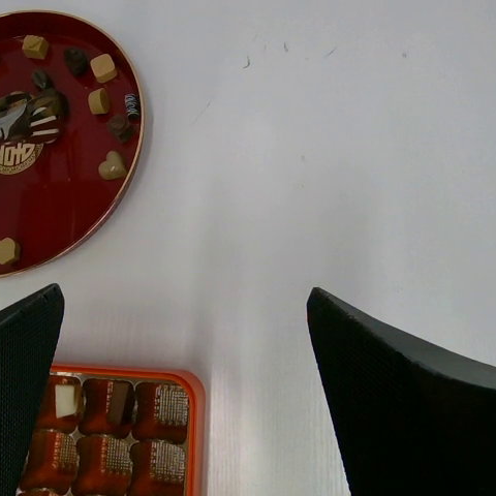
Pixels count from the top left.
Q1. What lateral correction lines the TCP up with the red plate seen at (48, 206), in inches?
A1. left by 5.6 in

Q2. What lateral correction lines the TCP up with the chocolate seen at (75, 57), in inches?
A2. left by 4.8 in

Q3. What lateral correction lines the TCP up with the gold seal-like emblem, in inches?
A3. left by 7.5 in

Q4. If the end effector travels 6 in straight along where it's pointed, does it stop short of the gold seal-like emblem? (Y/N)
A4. Y

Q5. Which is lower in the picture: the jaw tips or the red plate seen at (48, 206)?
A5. the jaw tips

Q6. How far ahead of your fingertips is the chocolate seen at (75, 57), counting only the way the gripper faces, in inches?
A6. 13.8 in

